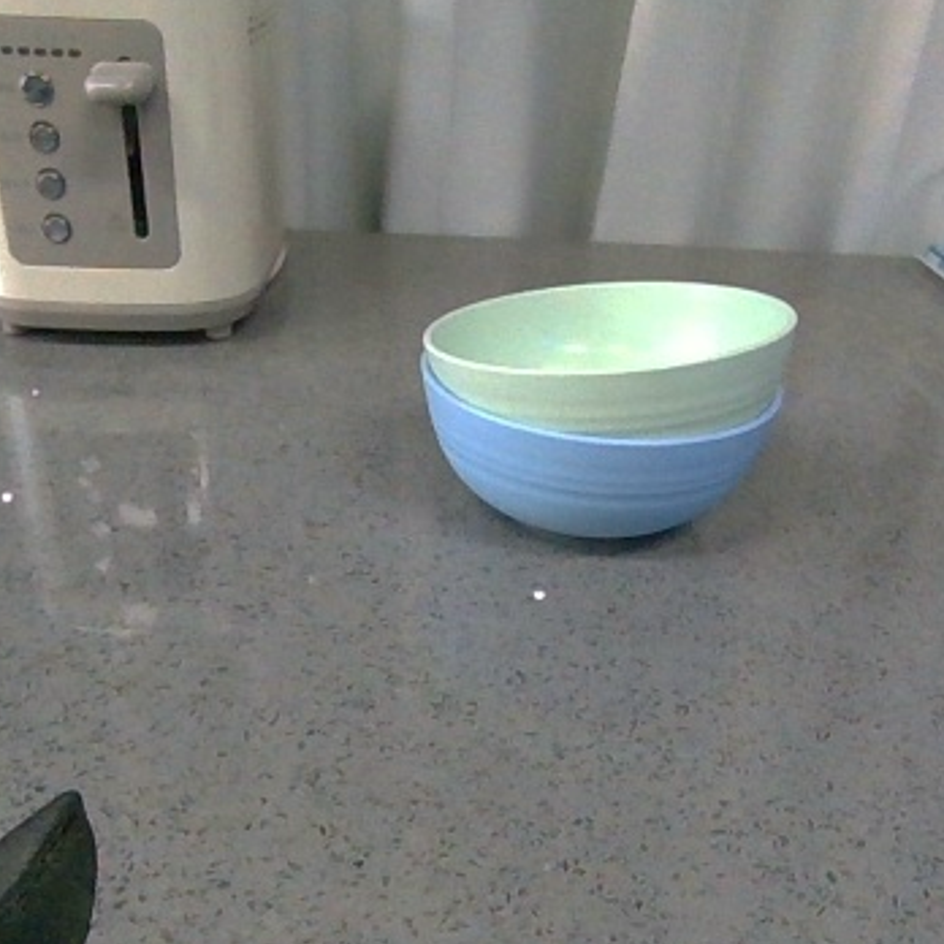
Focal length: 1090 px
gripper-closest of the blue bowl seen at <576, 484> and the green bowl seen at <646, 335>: The blue bowl
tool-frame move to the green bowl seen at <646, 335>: 3.2 inches to the right; 2.2 inches down; 14.4 inches forward
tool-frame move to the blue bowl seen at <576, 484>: 1.6 inches to the right; 3.0 inches down; 10.2 inches forward
